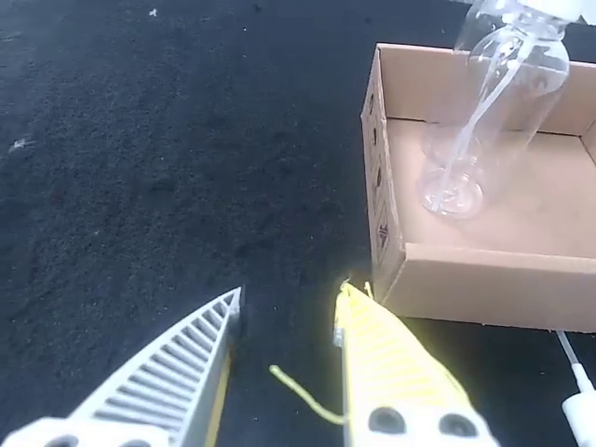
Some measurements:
the spot at pixel x=58, y=178 distance to camera:
0.230 m
the spot at pixel x=283, y=101 vs the spot at pixel x=256, y=297 nearer:
the spot at pixel x=256, y=297
farthest of the spot at pixel x=546, y=99 and the spot at pixel x=424, y=122:
the spot at pixel x=424, y=122
